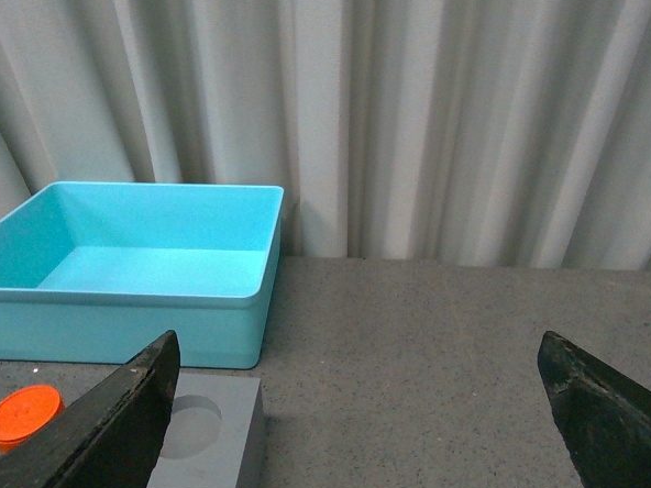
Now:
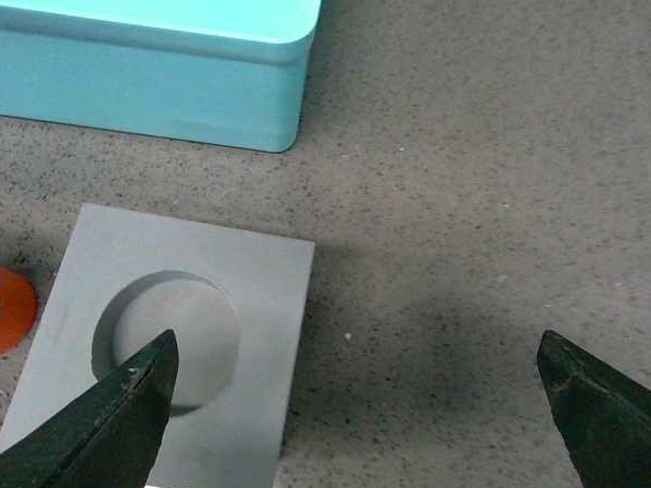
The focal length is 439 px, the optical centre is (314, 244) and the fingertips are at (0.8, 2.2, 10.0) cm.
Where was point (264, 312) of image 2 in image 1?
[235, 409]
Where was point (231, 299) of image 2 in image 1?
[218, 405]
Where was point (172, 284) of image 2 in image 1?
[186, 409]
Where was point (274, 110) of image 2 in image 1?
[243, 336]
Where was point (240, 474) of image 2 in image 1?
[217, 478]
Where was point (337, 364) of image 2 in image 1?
[285, 486]
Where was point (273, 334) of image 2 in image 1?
[239, 417]
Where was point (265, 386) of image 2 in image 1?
[234, 440]
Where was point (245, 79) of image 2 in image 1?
[227, 319]
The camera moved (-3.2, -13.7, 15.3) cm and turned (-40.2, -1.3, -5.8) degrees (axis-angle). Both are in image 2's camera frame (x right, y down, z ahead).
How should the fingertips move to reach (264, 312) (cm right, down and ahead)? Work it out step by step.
In image 1: (235, 409)
Lens distortion: small
Corrected for the turn = (235, 409) rotated by (40.2, 1.3, 5.8) degrees = (246, 80)
Parallax in y = 80 - 312 = -232 px
Pixels from centre = 80 - 244 = -164 px
Depth = (focal length * move down - pixels from centre * move ahead) / parallax = (439 * (-13.7) - (-164) * 15.3) / (-232) = (-6014.3 - (-2509.2)) / (-232) = -3505.1 / (-232) = 15.1 cm
Right of the camera = (x - centre x) * depth / focal length = (264 - 314) * 15.1 / 439 = -1.7 cm
Down from the camera = (y - centre y) * depth / focal length = (312 - 244) * 15.1 / 439 = 2.3 cm
From the fingertips = (right, down, depth) - fingertips = (-1.7, 2.3, 15.1) - (0.8, 2.2, 10.0) = (-2.5, 0.1, 5.1) cm
Between the fingers? no
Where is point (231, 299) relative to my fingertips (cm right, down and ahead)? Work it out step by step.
In image 1: (218, 405)
Lens distortion: small
Corrected for the turn = (218, 405) rotated by (40.2, 1.3, 5.8) degrees = (229, 74)
Parallax in y = 74 - 299 = -225 px
Pixels from centre = 74 - 244 = -170 px
Depth = (focal length * move down - pixels from centre * move ahead) / parallax = (439 * (-13.7) - (-170) * 15.3) / (-225) = (-6014.3 - (-2601)) / (-225) = -3413.3 / (-225) = 15.2 cm
Right of the camera = (x - centre x) * depth / focal length = (231 - 314) * 15.2 / 439 = -2.9 cm
Down from the camera = (y - centre y) * depth / focal length = (299 - 244) * 15.2 / 439 = 1.9 cm
From the fingertips = (right, down, depth) - fingertips = (-2.9, 1.9, 15.2) - (0.8, 2.2, 10.0) = (-3.7, -0.3, 5.2) cm
Between the fingers? no
